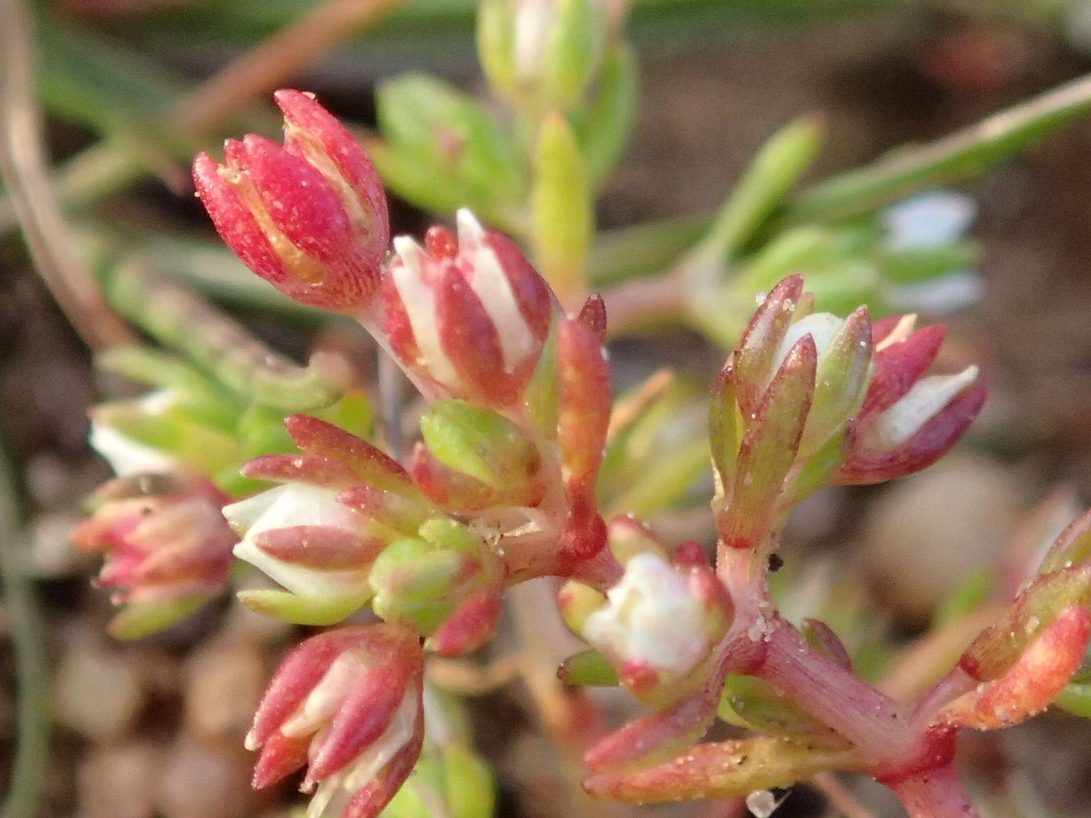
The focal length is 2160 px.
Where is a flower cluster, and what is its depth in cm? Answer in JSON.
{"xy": [447, 483], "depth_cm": 4.1}
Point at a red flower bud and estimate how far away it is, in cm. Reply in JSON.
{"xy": [301, 208], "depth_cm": 4.3}
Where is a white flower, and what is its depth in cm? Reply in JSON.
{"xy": [481, 285], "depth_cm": 4.1}
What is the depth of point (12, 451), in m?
0.066
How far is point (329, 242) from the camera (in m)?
0.043
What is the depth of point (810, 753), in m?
0.043
